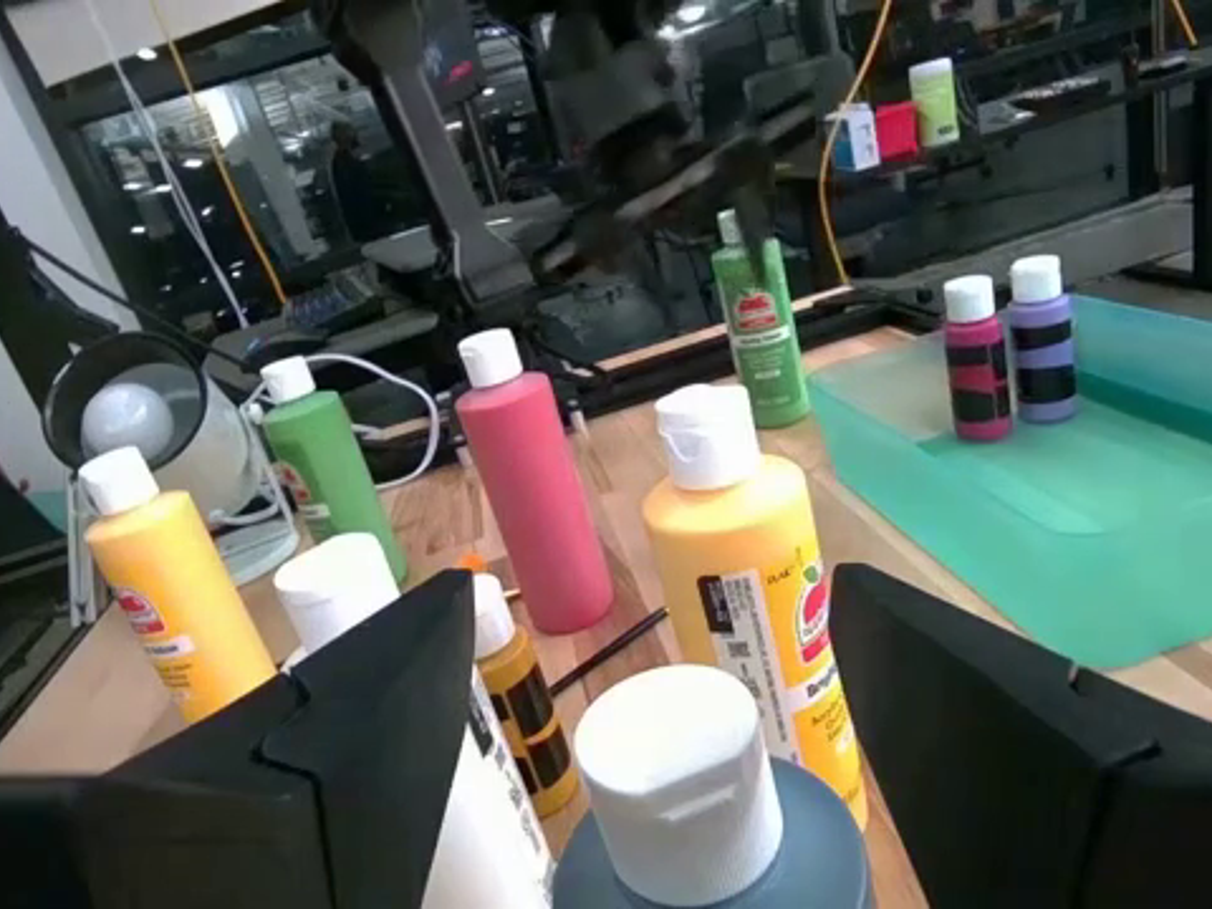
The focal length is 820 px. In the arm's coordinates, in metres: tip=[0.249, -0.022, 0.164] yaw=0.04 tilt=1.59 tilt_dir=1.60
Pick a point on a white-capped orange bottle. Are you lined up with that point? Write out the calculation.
White-capped orange bottle: at (150, 541)
Going straight down, the gripper lands at: (727, 790)
Offset right in the image ~ -0.234 m
Offset up in the image ~ 0.241 m
Image right, in the arm's axes = (cos(yaw), sin(yaw)) = (cos(0.04), sin(0.04)) = (0.999, 0.040)
Image up, in the arm's axes = (-sin(yaw), cos(yaw)) = (-0.040, 0.999)
Move = offset right * image right + offset up * image up = -0.234 * (0.999, 0.040) + 0.241 * (-0.040, 0.999) = (-0.243, 0.231) m
New position = tip + move = (0.249, -0.022) + (-0.243, 0.231) = (0.006, 0.209) m
Distance to move = sqrt((-0.243)**2 + 0.231**2) = 0.335 m
Lined up (within 0.02 m)? 0.335 >= 0.02, so no
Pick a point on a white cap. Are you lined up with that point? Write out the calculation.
White cap: at (670, 753)
Going straight down, the gripper lands at: (727, 790)
Offset right in the image ~ -0.007 m
Offset up in the image ~ 0.006 m
Image right, in the arm's axes = (cos(yaw), sin(yaw)) = (cos(0.04), sin(0.04)) = (0.999, 0.040)
Image up, in the arm's axes = (-sin(yaw), cos(yaw)) = (-0.040, 0.999)
Move = offset right * image right + offset up * image up = -0.007 * (0.999, 0.040) + 0.006 * (-0.040, 0.999) = (-0.007, 0.006) m
New position = tip + move = (0.249, -0.022) + (-0.007, 0.006) = (0.242, -0.016) m
Distance to move = sqrt((-0.007)**2 + 0.006**2) = 0.009 m
Lined up (within 0.02 m)? 0.009 < 0.02, so yes
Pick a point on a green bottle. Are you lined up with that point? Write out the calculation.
Green bottle: at (324, 470)
Going straight down, the gripper lands at: (727, 790)
Offset right in the image ~ -0.204 m
Offset up in the image ~ 0.380 m
Image right, in the arm's axes = (cos(yaw), sin(yaw)) = (cos(0.04), sin(0.04)) = (0.999, 0.040)
Image up, in the arm's axes = (-sin(yaw), cos(yaw)) = (-0.040, 0.999)
Move = offset right * image right + offset up * image up = -0.204 * (0.999, 0.040) + 0.380 * (-0.040, 0.999) = (-0.219, 0.371) m
New position = tip + move = (0.249, -0.022) + (-0.219, 0.371) = (0.030, 0.349) m
Distance to move = sqrt((-0.219)**2 + 0.371**2) = 0.431 m
Lined up (within 0.02 m)? 0.431 >= 0.02, so no
